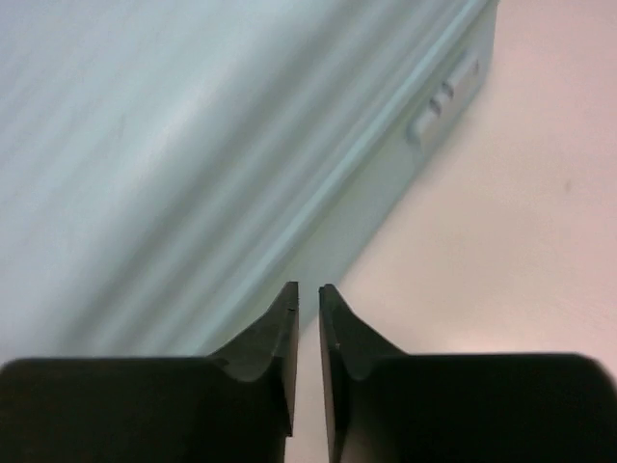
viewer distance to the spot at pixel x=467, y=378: 3.3 cm
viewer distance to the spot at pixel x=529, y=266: 30.9 cm
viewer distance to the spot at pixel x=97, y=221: 17.6 cm
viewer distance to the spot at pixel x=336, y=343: 8.6 cm
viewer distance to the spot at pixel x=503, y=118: 36.7 cm
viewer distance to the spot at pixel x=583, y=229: 30.4 cm
